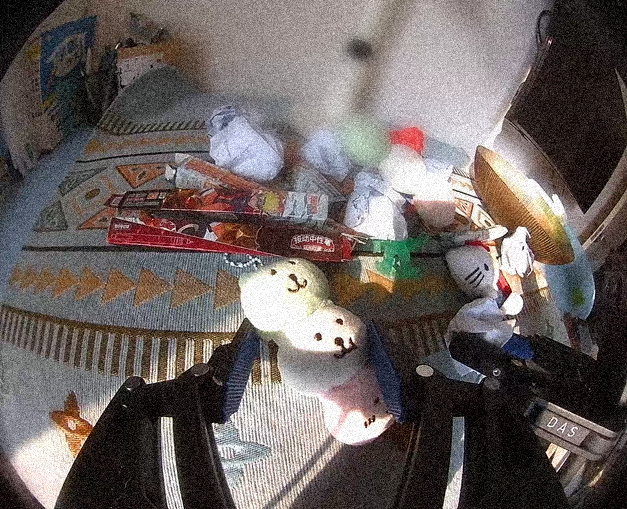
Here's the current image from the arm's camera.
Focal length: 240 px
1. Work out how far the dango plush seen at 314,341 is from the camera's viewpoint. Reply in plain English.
Roughly 10.3 cm.
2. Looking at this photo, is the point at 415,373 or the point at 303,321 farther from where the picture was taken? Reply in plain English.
The point at 303,321 is deeper.
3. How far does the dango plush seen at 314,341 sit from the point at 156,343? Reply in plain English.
The distance is about 8.7 cm.
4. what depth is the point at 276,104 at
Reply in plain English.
Roughly 32.3 cm.
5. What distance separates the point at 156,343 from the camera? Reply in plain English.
Somewhere near 10.7 cm.
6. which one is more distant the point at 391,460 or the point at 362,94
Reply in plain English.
The point at 362,94 is further.
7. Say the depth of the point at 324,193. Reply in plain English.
Approximately 18.3 cm.
